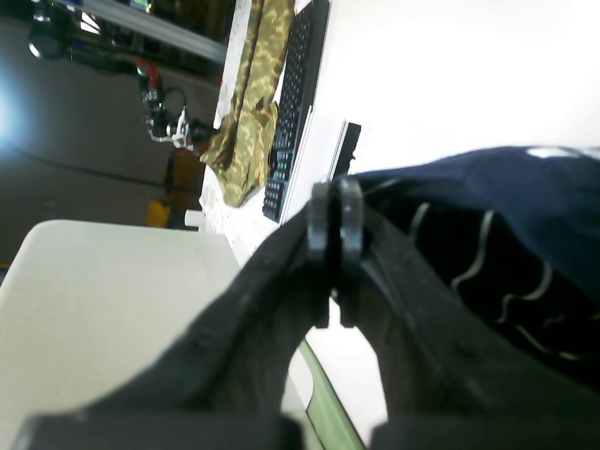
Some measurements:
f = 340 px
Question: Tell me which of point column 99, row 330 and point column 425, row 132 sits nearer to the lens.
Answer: Point column 425, row 132.

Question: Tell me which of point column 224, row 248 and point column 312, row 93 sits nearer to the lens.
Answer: Point column 312, row 93.

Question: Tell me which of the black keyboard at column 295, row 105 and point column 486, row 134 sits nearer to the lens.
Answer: Point column 486, row 134.

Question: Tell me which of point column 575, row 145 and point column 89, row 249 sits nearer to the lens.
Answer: Point column 575, row 145.

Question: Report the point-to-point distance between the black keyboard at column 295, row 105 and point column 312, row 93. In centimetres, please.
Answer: Approx. 4.3 cm.

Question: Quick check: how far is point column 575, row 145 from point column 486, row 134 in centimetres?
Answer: Approx. 8.7 cm.

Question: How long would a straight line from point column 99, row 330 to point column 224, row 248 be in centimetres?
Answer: Approx. 42.0 cm.

